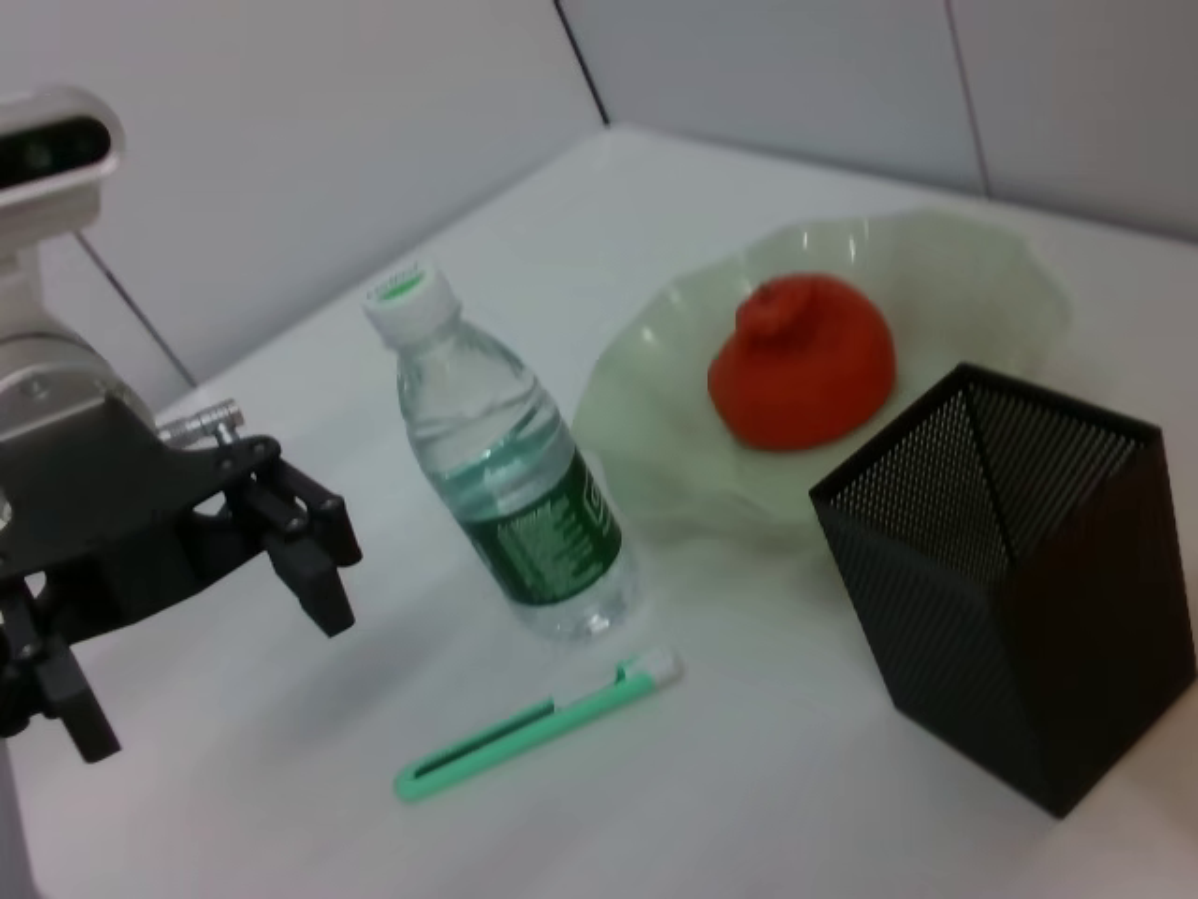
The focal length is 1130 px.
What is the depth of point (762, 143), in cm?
81.2
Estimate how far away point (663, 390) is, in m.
0.565
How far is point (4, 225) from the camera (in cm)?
32.4
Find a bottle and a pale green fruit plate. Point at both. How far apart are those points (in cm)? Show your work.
Bottle: pixel (489, 435), depth ≈ 43.6 cm
Pale green fruit plate: pixel (959, 285), depth ≈ 52.9 cm
Gap across the image ≈ 22.0 cm
Depth gap = 52.9 - 43.6 = 9.3 cm
Straight-line distance = √(gap across the image² + depth gap²) = √(22.0² + 9.3²) = 23.9 cm
